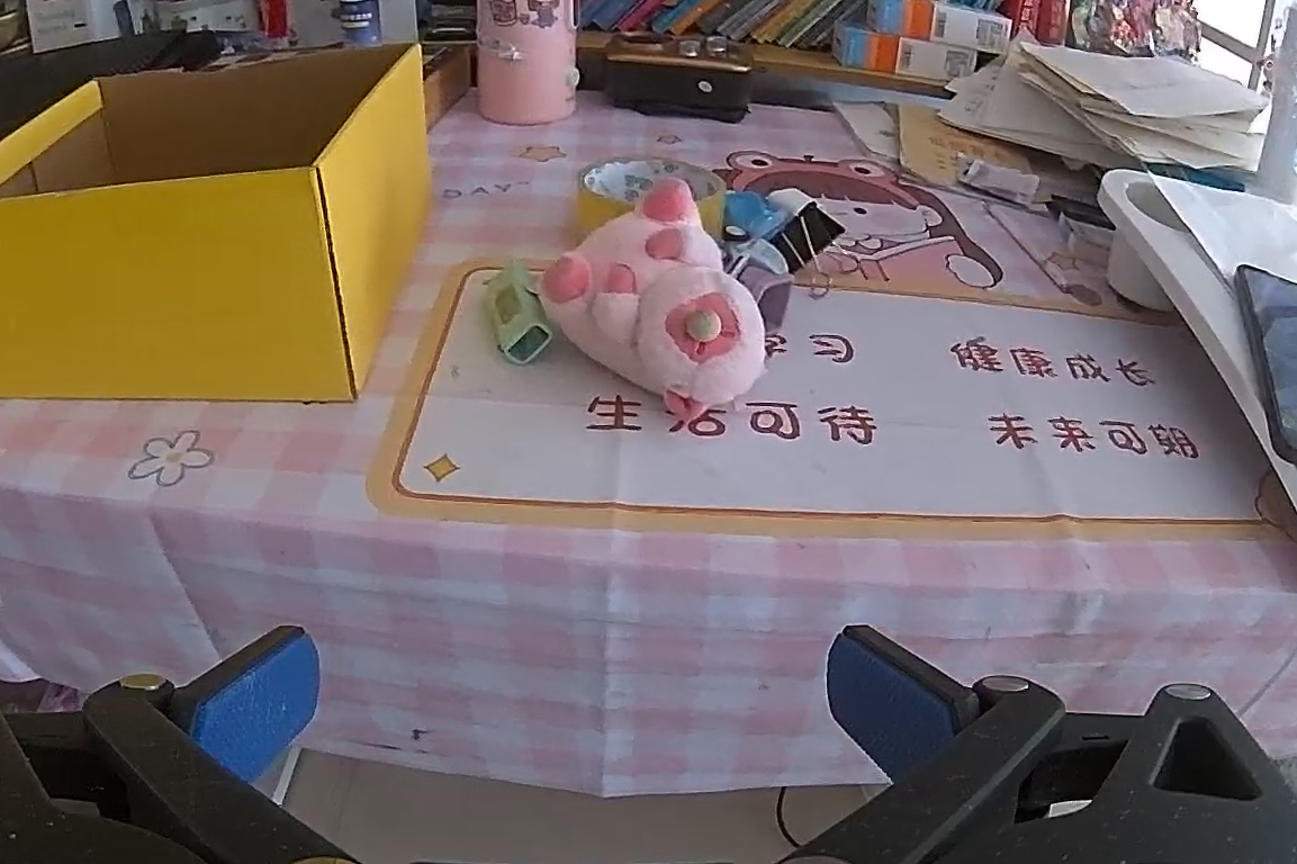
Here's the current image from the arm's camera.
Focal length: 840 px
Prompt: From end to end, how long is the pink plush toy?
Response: 10.0 centimeters

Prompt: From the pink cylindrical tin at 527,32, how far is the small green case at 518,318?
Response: 35.2 centimeters

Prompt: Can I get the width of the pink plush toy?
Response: 6.9 centimeters

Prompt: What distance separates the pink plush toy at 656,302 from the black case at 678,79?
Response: 42.3 centimeters

